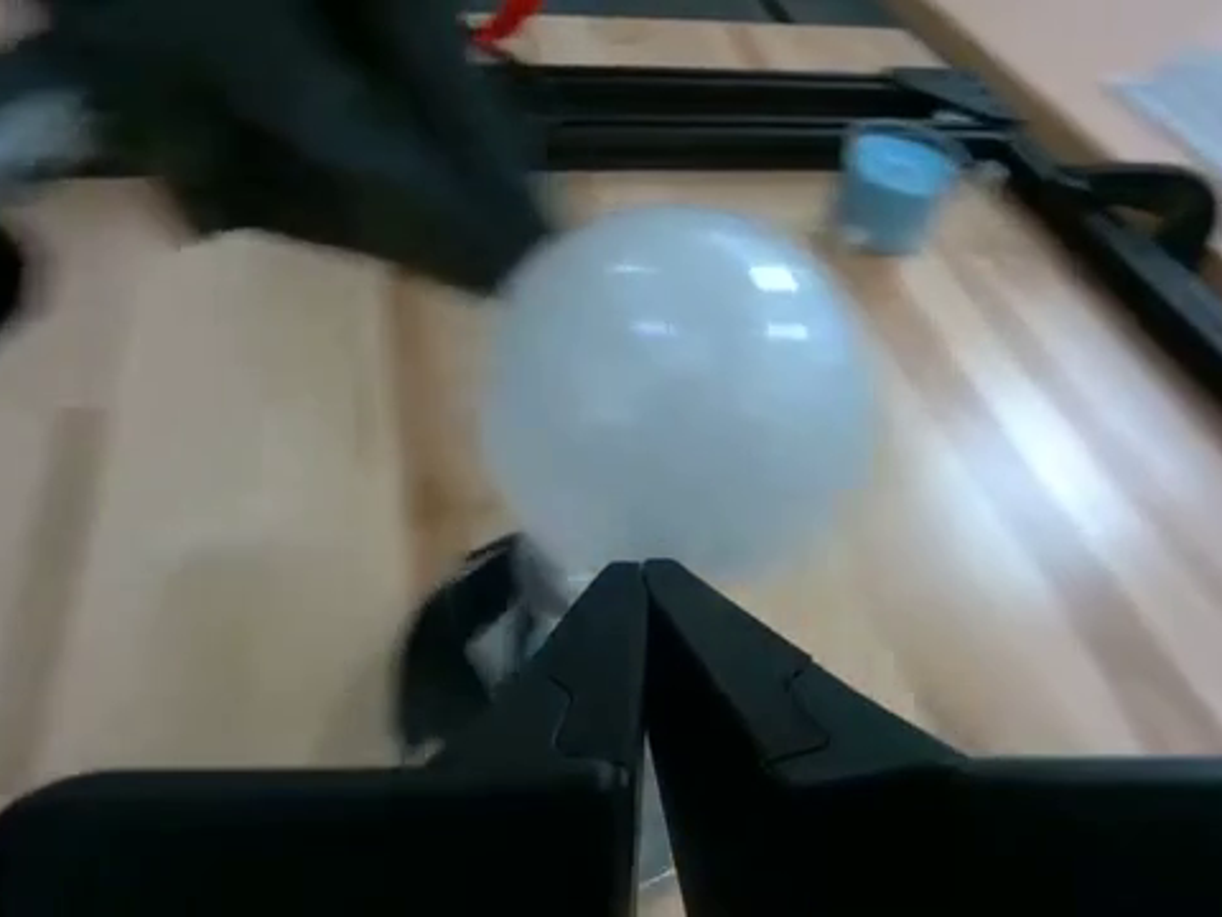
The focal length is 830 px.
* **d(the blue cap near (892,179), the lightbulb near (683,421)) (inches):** 11.7
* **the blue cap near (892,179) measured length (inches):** 2.5
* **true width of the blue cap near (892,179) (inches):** 1.8
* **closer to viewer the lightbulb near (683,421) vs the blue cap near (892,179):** lightbulb
